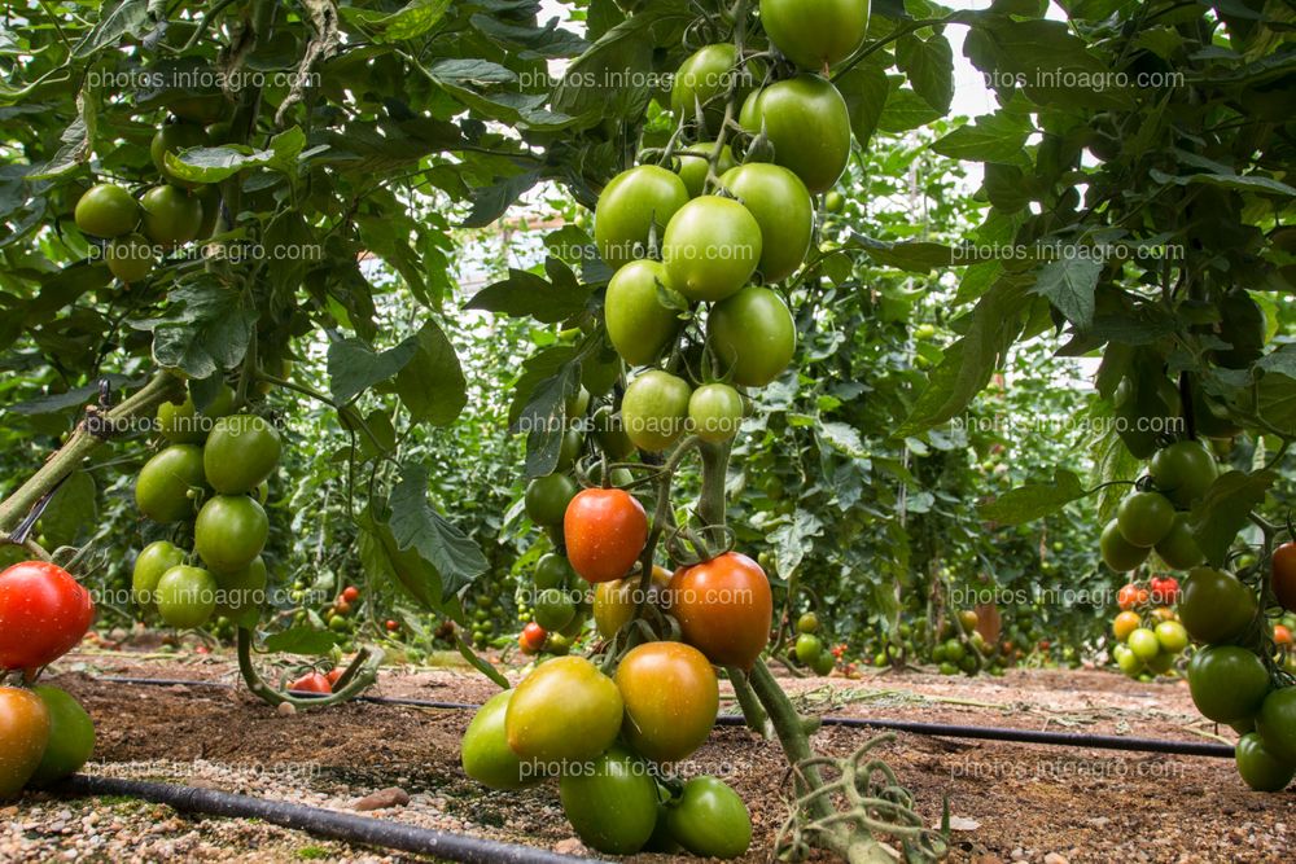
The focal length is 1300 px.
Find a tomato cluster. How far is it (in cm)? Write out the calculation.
Location: (213, 512)
Endpoints: (197, 626), (220, 385)
Span in the image = √((220 − 197)² + (626 − 385)²) = 242 px
Real span ≈ 21.5 cm
Distance = focal length × real span ÷ span in the image = 1300 × 21.5 ÷ 242 = 115.5 cm
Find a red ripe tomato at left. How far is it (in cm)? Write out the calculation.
Location: (604, 534)
Endpoints: (595, 583), (612, 490)
Span in the image = √((612 − 595)² + (583 − 490)²) = 95 px
Real span ≈ 6.3 cm
Distance = focal length × real span ÷ span in the image = 1300 × 6.3 ÷ 95 = 86.2 cm
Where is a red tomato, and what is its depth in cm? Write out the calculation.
Location: (723, 609)
Endpoints: (703, 564), (751, 667)
Span in the image = √((751 − 703)² + (667 − 564)²) = 114 px
Real span ≈ 7.6 cm
Distance = focal length × real span ÷ span in the image = 1300 × 7.6 ÷ 114 = 86.7 cm
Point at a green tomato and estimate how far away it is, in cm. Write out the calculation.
Location: (775, 215)
Endpoints: (756, 162), (795, 271)
Span in the image = √((795 − 756)² + (271 − 162)²) = 116 px
Real span ≈ 7.2 cm
Distance = focal length × real span ÷ span in the image = 1300 × 7.2 ÷ 116 = 80.7 cm
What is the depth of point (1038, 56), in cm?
93.6
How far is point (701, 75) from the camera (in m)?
0.88
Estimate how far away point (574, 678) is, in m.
0.82
